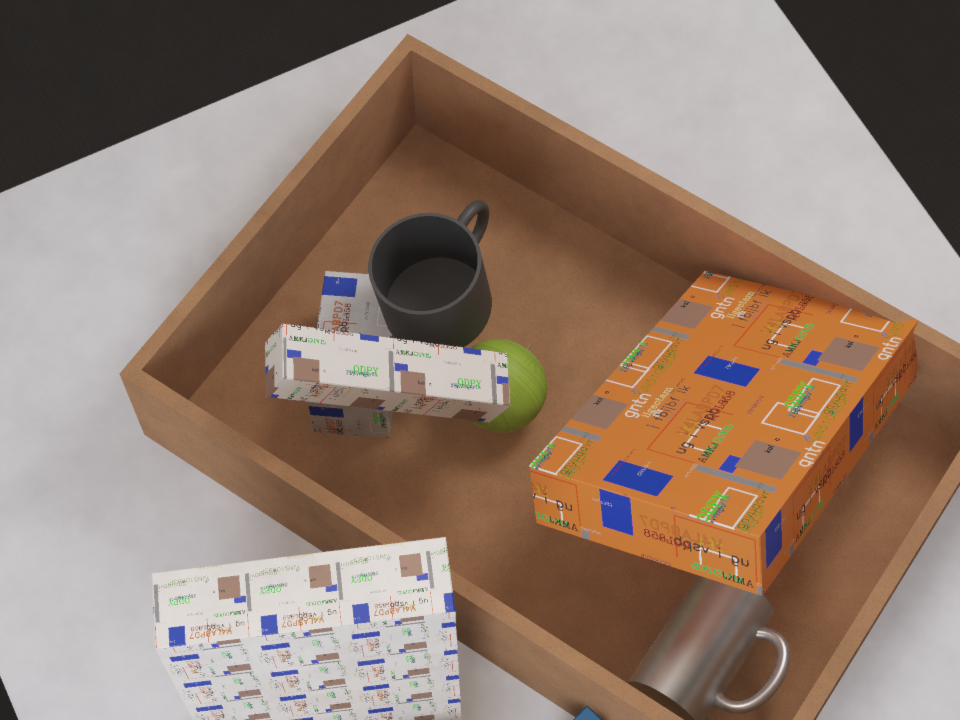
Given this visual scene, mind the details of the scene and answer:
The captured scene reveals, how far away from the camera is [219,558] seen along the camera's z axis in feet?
5.154

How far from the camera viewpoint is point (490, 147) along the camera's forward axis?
1705mm

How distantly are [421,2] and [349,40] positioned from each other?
125 millimetres

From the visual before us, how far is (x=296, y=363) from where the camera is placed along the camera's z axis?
1.437 metres

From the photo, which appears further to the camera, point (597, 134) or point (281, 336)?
point (597, 134)

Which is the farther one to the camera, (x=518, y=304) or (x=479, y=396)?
(x=518, y=304)

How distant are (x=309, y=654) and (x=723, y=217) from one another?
1.755ft

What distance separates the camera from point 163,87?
8.974ft

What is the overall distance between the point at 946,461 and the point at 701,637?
0.292 metres

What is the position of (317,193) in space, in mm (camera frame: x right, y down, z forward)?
(-141, -144, 1639)

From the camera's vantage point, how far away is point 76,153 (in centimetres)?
268.6

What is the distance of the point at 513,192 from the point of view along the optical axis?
5.651ft

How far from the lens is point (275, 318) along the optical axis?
166.7 centimetres

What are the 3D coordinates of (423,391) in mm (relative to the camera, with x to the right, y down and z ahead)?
(-44, 25, 1475)

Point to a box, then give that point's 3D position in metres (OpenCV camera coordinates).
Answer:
(385,373), at (-0.073, 0.010, 1.467)

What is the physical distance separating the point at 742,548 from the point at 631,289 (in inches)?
15.07

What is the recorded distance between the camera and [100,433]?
162.2 cm

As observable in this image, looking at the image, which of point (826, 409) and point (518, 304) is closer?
point (826, 409)
